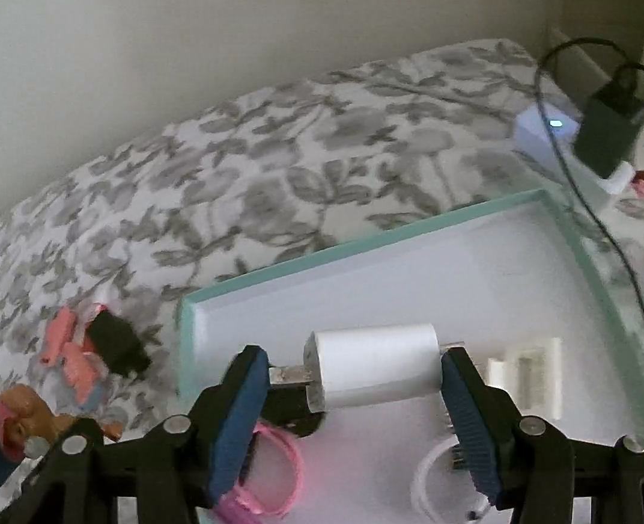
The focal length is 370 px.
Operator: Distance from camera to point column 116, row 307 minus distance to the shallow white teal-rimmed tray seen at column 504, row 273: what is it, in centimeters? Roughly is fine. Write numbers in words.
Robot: nine centimetres
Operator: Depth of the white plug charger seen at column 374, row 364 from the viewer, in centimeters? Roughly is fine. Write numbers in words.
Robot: eleven centimetres
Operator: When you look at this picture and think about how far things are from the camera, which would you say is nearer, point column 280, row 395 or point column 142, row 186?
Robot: point column 280, row 395
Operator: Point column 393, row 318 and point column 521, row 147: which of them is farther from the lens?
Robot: point column 521, row 147
